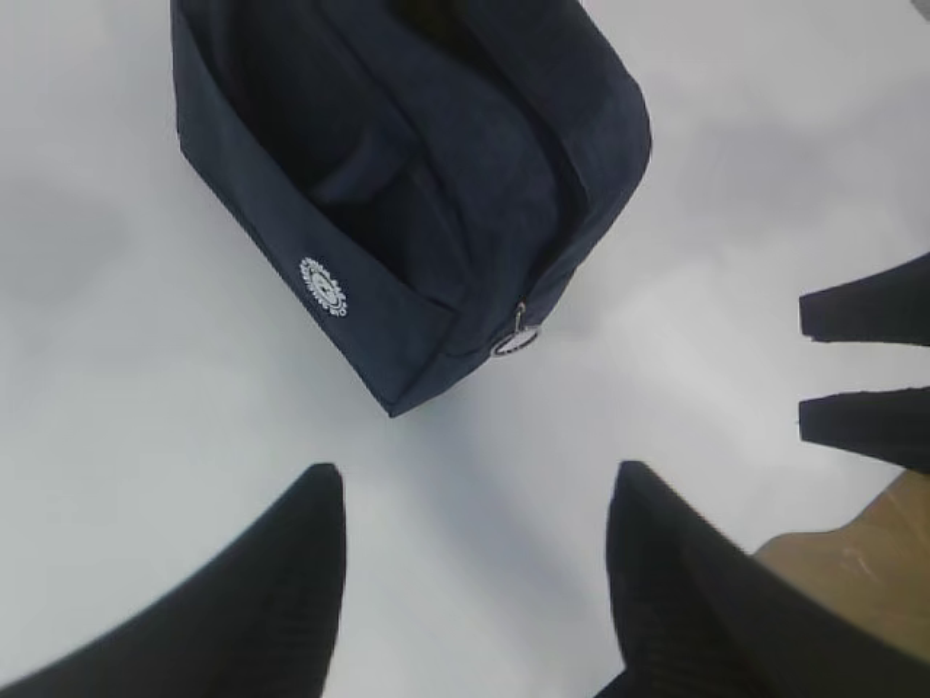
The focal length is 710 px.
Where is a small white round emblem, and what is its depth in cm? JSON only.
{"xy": [323, 285], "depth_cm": 32.3}
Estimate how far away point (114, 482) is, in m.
0.375
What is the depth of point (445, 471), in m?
0.409
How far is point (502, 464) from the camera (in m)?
0.417
